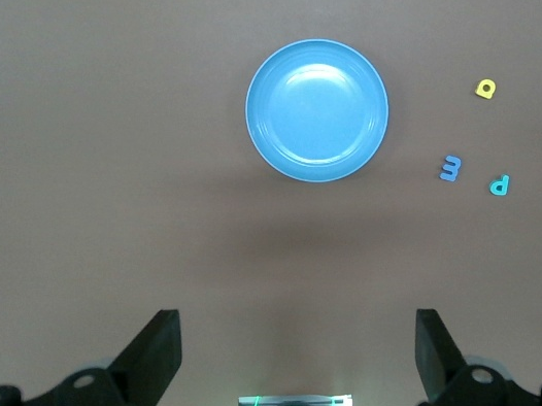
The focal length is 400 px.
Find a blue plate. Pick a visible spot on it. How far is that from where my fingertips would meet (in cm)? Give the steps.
Where the fingertips would meet: pixel (299, 318), depth ≈ 16.4 cm
Blue plate: pixel (315, 100), depth ≈ 57.0 cm
Forward = object depth - fingertip depth = 57.0 - 16.4 = 40.6 cm
Right of the fingertips ≈ -0.2 cm
Down from the fingertips ≈ -15.8 cm
Distance = √(forward² + right² + down²) = √(40.6² + (-0.2)² + (-15.8)²) = 43.6 cm
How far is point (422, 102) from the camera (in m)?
0.58
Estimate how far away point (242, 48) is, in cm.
55.9
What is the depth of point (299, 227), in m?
0.62
